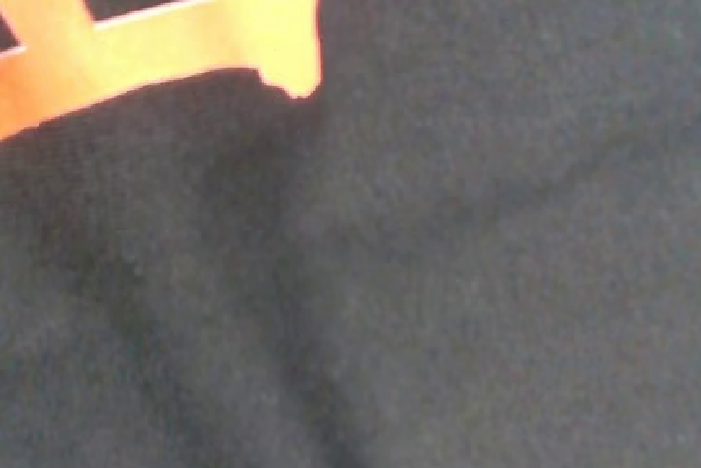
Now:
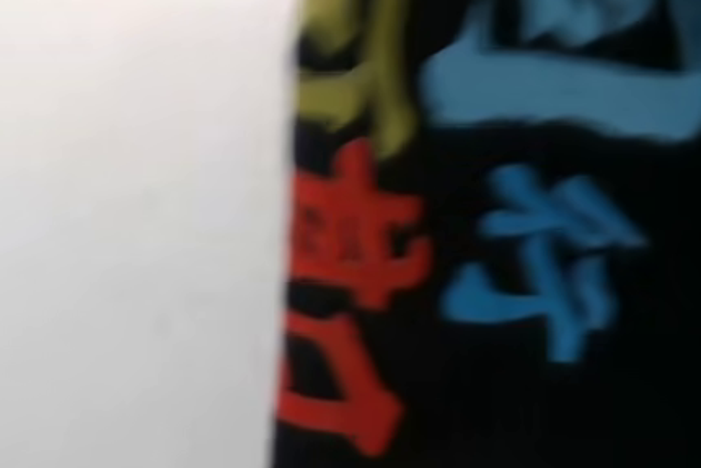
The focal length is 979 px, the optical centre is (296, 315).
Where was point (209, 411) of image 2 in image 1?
out of view
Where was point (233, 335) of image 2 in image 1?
out of view
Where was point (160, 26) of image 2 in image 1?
out of view
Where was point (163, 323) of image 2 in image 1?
out of view
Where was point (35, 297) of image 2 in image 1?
out of view
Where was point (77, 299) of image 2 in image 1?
out of view
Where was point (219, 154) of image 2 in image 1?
out of view
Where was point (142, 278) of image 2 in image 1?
out of view
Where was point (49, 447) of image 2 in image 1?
out of view
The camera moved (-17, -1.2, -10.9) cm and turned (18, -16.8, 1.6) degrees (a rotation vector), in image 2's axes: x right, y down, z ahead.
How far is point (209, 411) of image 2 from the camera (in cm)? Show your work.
In image 1: out of view, so can't triangulate
Depth ≈ 27.8 cm
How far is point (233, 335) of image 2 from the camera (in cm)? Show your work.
In image 1: out of view, so can't triangulate
Depth ≈ 27.8 cm
